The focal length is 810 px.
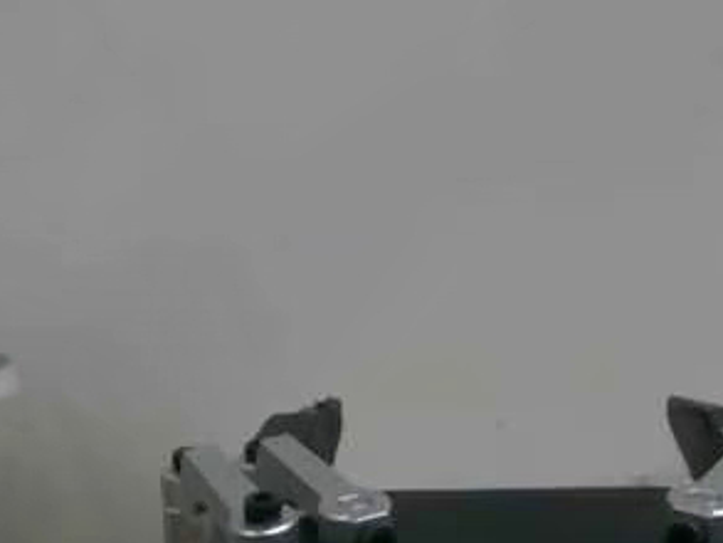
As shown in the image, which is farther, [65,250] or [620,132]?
[65,250]

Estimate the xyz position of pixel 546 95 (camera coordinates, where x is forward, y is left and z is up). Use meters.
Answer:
(0.625, -0.147, 0.140)

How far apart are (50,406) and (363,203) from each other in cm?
32.2

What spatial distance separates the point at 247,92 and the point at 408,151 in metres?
0.139

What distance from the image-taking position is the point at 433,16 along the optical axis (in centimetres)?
63.1

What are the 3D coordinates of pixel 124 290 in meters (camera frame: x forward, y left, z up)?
(0.708, 0.195, -0.014)

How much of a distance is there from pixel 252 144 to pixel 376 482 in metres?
0.298

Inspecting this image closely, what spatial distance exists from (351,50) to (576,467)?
1.264 ft

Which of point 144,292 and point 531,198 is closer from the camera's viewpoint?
point 531,198

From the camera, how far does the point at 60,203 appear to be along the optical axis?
70.6cm

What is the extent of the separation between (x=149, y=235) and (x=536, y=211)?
32.0 centimetres

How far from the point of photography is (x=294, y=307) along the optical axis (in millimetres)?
684

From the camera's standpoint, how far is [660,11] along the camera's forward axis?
600 millimetres

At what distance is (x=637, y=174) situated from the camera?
2.038ft

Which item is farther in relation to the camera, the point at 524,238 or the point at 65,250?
the point at 65,250

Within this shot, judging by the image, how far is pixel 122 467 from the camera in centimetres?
73.1

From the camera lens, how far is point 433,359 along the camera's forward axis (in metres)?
0.670

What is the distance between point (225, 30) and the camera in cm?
66.2

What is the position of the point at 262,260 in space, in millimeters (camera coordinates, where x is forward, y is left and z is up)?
(683, 79, 10)

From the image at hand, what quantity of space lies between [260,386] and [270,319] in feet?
0.188

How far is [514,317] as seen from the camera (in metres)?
0.654
